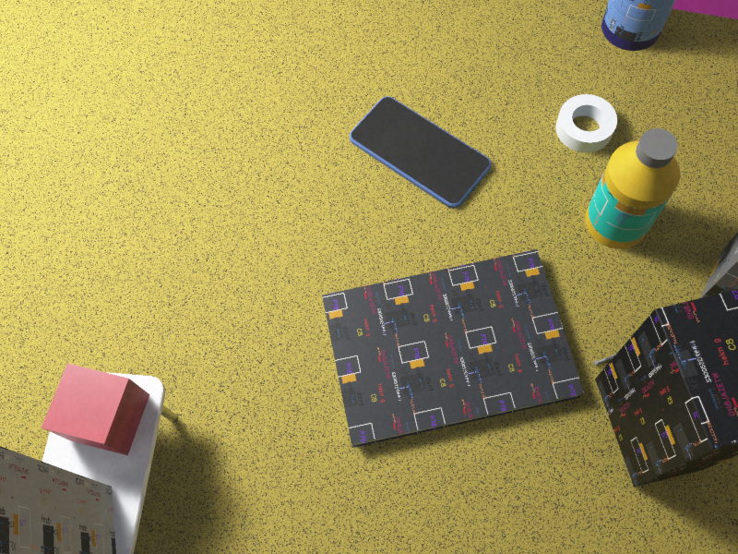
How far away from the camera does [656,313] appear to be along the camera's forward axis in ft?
1.706

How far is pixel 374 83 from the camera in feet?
2.714

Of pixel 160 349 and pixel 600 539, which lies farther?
pixel 160 349

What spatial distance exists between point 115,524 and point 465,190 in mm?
438

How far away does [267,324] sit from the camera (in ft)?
2.384

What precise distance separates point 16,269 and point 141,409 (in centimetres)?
24.5

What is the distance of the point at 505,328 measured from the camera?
696 mm

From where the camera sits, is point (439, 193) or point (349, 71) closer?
point (439, 193)

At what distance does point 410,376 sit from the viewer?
2.241ft

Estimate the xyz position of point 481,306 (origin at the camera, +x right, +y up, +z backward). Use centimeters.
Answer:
(10.4, -2.7, -70.5)

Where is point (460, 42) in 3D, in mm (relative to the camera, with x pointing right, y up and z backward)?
(101, 258, -842)

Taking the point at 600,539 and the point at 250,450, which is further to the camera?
the point at 250,450

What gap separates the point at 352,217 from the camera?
2.513 ft

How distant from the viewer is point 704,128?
2.575 feet

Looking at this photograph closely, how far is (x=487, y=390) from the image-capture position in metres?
0.675

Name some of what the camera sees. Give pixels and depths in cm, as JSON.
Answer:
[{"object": "phone", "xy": [421, 151], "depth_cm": 78.2}, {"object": "book", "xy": [448, 348], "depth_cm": 69.1}, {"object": "box", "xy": [676, 390], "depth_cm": 51.6}]

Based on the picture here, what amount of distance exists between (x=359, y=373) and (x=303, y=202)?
0.635ft

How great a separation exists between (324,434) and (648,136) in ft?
1.233
